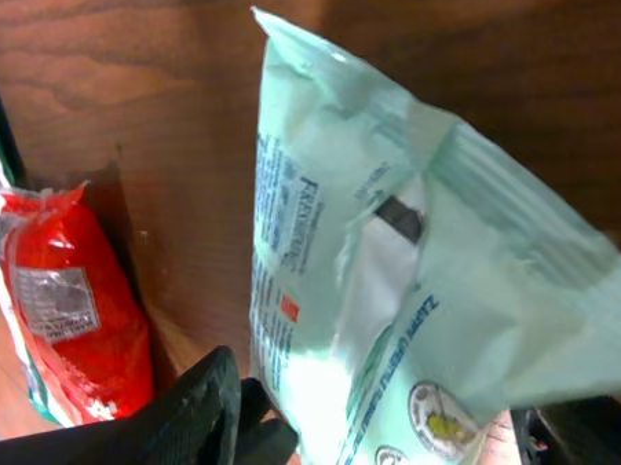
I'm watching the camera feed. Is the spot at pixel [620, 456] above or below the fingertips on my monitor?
below
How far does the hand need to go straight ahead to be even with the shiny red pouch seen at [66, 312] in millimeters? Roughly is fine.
about 76 mm
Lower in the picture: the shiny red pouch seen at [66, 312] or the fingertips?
the fingertips
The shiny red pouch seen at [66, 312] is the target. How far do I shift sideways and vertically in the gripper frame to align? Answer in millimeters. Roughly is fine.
left by 122 mm, down by 41 mm
